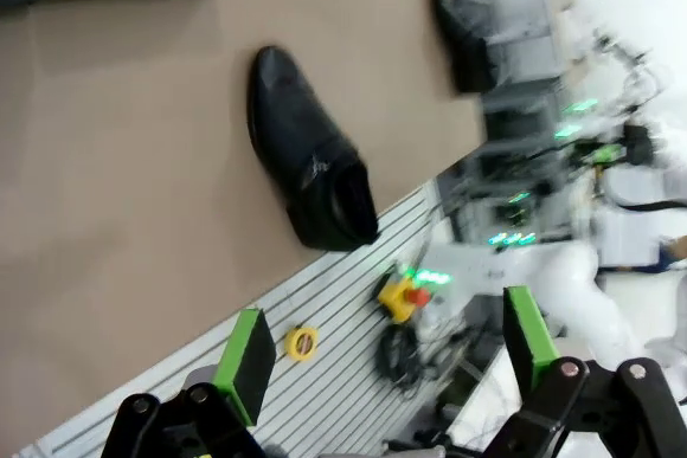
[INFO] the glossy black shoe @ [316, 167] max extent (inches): 10.3
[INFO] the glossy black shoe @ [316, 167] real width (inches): 3.9
